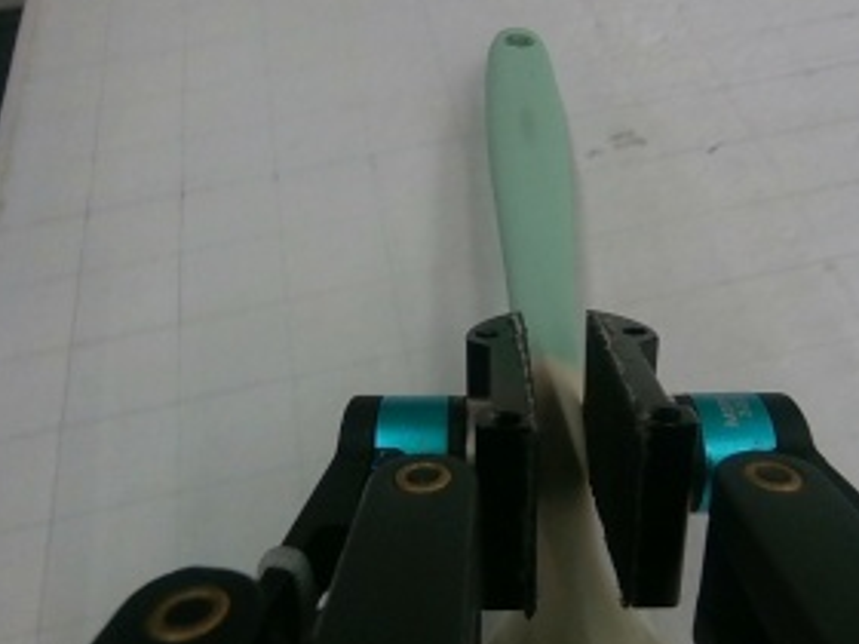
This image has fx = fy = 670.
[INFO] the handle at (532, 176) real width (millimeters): 18
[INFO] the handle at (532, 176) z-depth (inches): 6.1
